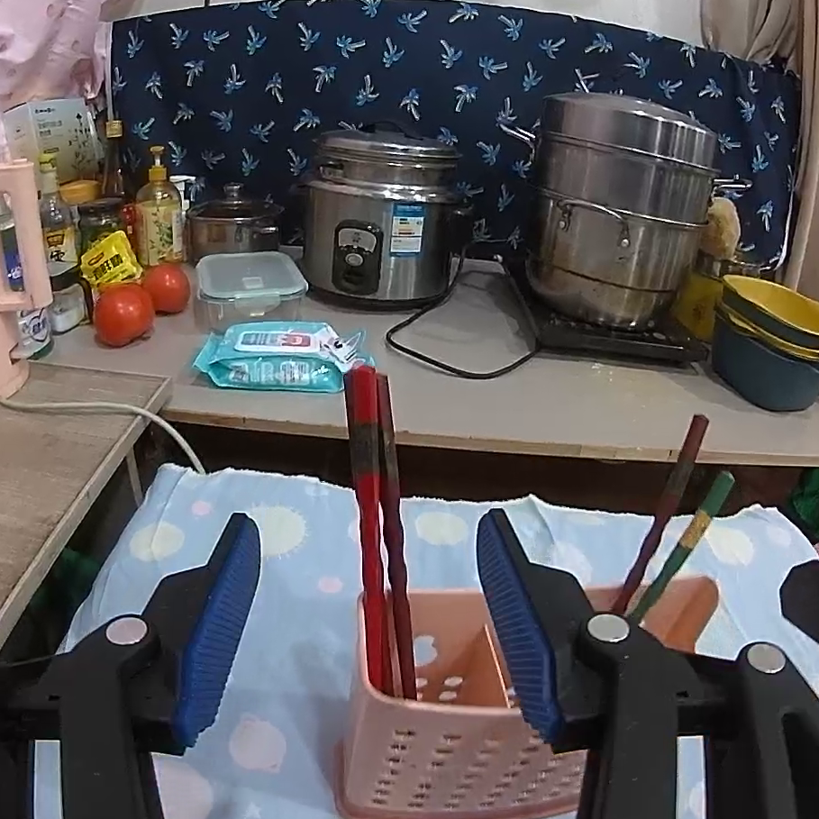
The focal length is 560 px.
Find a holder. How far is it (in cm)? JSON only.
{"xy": [451, 759], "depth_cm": 19.3}
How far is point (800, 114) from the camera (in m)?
0.790
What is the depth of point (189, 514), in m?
0.446
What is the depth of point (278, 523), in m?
0.447
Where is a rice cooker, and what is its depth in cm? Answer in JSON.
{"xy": [386, 217], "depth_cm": 76.2}
